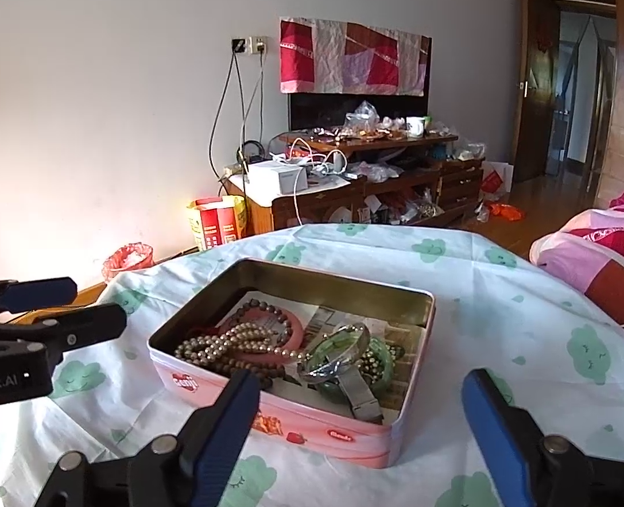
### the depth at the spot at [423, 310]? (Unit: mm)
294 millimeters

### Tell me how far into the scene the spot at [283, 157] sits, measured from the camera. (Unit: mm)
1489 millimeters

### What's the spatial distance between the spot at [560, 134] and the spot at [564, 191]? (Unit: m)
0.980 meters

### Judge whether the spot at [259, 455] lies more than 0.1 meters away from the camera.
yes

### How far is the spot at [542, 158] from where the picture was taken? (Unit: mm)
3124 millimeters

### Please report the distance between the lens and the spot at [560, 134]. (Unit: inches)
129.7 inches

